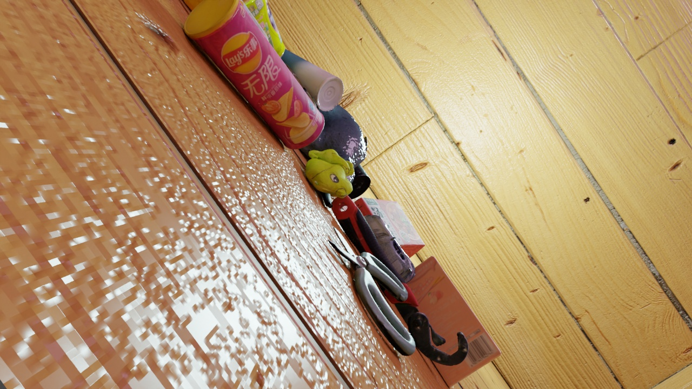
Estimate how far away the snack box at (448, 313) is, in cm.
68.2
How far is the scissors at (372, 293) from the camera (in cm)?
55.6
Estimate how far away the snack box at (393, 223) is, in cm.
86.6
